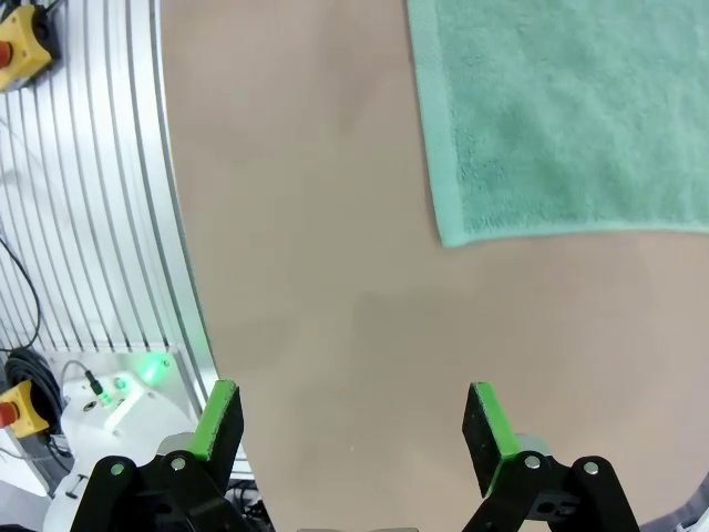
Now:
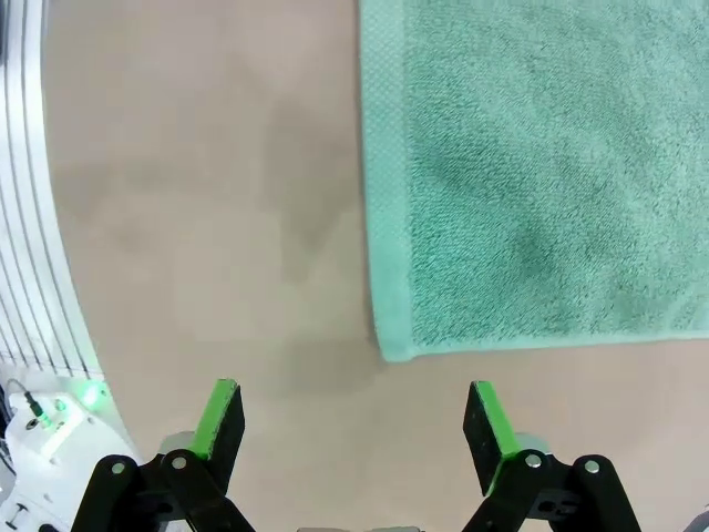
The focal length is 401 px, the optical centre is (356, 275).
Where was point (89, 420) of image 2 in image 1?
[149, 395]
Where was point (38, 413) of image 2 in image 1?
[98, 392]
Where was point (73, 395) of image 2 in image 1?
[133, 371]
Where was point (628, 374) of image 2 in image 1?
[633, 258]
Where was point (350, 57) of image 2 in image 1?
[404, 28]
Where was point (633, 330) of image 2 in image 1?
[628, 218]
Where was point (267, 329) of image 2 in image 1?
[353, 229]
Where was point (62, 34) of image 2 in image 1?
[177, 15]
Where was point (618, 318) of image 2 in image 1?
[614, 207]
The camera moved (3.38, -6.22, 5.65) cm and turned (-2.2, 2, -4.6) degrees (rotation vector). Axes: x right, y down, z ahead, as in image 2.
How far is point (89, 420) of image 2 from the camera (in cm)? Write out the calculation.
Match in image 1: (149, 395)
Lens distortion: too large to triangulate
Depth ~ 38.3 cm
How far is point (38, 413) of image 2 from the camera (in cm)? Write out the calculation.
Match in image 1: (98, 392)
Lens distortion: too large to triangulate
Depth ~ 34.7 cm
